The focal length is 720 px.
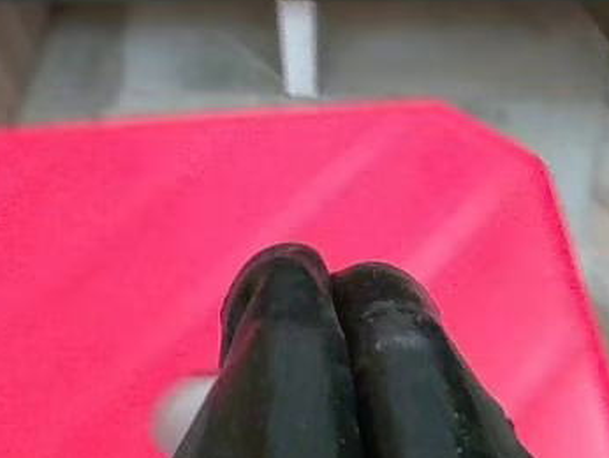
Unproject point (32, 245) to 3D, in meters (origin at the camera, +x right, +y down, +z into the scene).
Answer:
(-0.102, 0.006, 0.260)

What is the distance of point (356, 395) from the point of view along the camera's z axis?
0.07 metres

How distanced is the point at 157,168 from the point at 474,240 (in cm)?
12.3

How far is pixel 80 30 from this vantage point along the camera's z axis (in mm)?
1006

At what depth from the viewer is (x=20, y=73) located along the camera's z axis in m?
0.91

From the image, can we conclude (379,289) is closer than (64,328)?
Yes

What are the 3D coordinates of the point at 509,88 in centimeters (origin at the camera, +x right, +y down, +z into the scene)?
(25.8, -17.7, 92.3)

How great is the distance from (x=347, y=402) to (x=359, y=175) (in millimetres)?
210

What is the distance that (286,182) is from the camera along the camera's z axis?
0.884ft

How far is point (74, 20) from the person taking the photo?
40.09 inches

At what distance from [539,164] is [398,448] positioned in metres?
0.22

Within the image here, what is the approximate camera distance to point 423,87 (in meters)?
0.93

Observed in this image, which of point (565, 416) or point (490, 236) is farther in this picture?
point (490, 236)

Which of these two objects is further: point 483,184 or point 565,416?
point 483,184

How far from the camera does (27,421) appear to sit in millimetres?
221

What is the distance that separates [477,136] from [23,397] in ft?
0.61

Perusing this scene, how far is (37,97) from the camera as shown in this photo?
934 mm

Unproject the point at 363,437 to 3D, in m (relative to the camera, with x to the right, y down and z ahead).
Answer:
(0.005, 0.018, 0.061)

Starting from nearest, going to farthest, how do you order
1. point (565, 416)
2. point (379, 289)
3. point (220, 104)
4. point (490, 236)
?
point (379, 289), point (565, 416), point (490, 236), point (220, 104)

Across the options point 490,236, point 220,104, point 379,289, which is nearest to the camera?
point 379,289

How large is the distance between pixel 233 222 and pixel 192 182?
0.03 m

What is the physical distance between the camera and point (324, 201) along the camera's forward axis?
26.3 centimetres

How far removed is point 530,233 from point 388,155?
6.0 centimetres
